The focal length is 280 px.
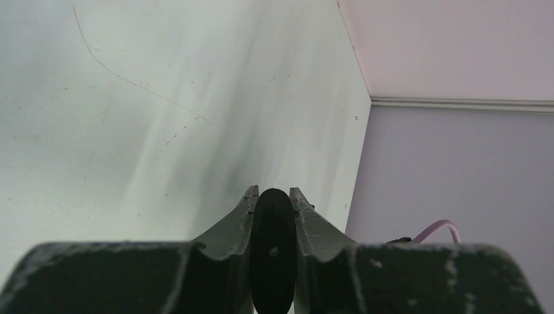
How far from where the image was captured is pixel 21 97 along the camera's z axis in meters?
0.176

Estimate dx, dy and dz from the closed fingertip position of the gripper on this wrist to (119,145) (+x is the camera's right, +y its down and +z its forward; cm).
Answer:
(-13.3, -2.9, 8.6)

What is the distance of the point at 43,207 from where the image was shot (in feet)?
0.636

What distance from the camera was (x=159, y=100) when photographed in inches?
10.36

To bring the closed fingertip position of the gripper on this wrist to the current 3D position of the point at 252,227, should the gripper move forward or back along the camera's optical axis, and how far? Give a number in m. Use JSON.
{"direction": "back", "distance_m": 0.055}

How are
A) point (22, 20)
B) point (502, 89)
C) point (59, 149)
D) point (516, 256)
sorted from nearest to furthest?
point (22, 20) → point (59, 149) → point (516, 256) → point (502, 89)

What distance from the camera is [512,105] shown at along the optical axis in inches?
33.47

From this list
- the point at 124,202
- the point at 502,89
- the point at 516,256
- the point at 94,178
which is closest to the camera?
the point at 94,178

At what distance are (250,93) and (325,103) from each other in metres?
0.284

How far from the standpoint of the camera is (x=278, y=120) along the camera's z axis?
457 millimetres

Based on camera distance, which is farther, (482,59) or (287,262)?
(482,59)

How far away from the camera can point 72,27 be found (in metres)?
0.195

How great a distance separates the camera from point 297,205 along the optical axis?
114 mm

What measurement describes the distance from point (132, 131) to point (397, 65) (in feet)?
2.573

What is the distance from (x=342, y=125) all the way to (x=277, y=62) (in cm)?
36.1

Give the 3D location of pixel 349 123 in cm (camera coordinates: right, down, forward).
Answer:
(20.3, -9.6, 80.8)

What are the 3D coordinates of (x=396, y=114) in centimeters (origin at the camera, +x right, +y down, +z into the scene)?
(42.7, -15.7, 101.7)

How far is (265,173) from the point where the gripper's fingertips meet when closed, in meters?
0.295

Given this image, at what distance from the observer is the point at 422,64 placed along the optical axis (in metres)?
0.786

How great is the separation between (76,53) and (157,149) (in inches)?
3.93

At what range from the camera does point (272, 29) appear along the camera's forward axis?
40.8 centimetres

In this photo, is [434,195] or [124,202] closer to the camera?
[124,202]

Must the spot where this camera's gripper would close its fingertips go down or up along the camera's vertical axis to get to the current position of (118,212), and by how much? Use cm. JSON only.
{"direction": "down", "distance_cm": 2.8}

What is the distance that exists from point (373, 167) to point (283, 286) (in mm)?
957

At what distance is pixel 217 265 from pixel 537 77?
0.996m

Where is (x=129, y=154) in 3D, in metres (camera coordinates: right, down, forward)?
(-0.131, -0.002, 0.244)

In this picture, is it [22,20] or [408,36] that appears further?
[408,36]
